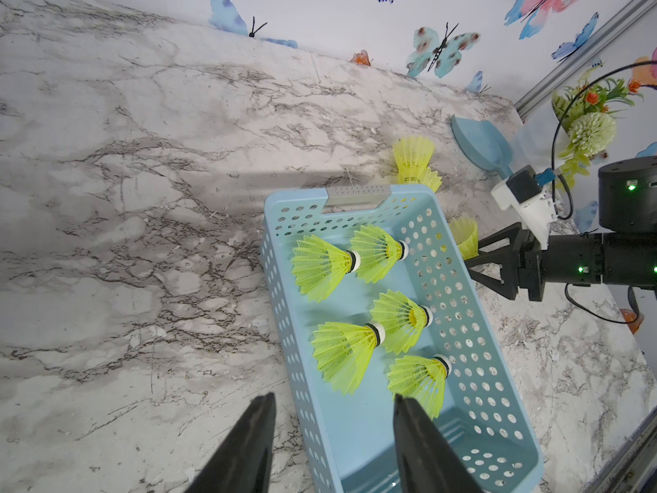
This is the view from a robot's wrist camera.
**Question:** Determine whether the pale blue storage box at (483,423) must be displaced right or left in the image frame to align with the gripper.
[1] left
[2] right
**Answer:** 1

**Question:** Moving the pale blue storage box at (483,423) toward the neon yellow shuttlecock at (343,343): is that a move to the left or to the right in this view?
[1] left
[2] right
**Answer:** 1

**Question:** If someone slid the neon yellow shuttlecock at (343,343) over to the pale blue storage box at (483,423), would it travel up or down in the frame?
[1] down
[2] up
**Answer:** 1

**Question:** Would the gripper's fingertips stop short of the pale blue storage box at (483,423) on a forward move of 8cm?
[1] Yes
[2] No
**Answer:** 1

